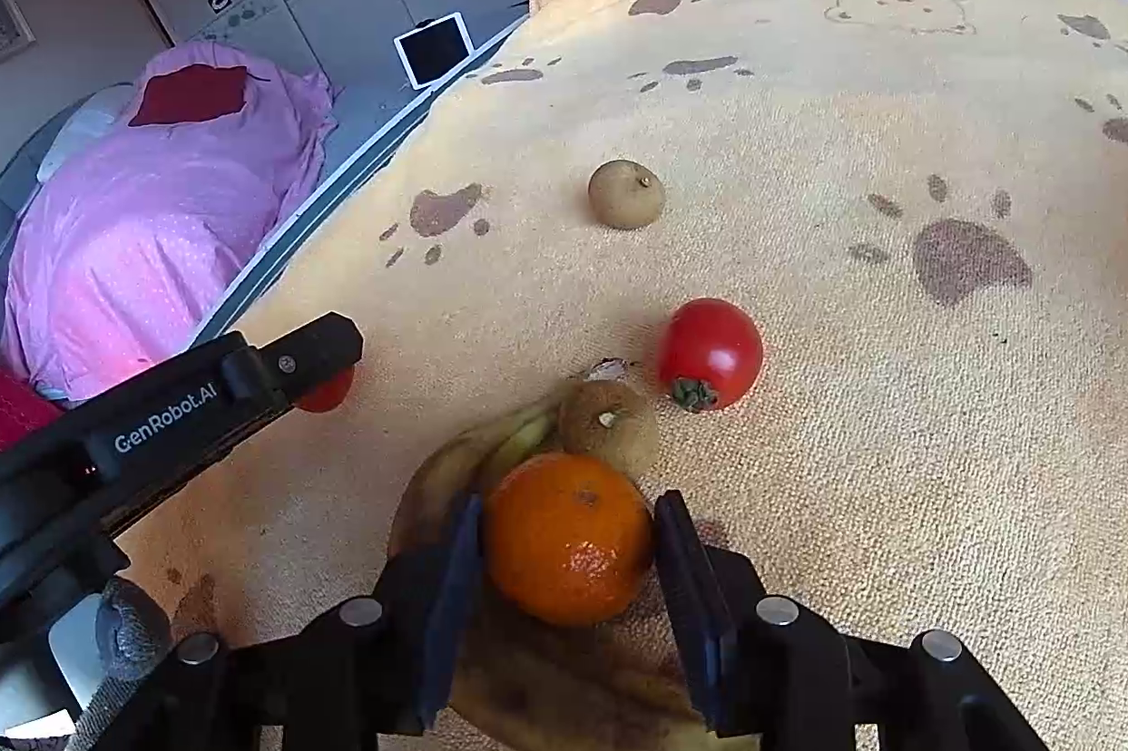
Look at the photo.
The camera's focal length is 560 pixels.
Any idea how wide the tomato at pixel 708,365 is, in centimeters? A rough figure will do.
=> Roughly 3 cm.
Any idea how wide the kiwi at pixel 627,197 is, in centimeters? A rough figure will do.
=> Roughly 3 cm.
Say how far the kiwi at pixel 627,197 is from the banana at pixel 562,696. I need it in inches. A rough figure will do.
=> About 6 in, straight-line.
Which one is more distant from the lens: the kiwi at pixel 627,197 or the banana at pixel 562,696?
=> Farther: the kiwi
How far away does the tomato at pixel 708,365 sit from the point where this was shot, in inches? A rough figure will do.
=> It's 5 in away.
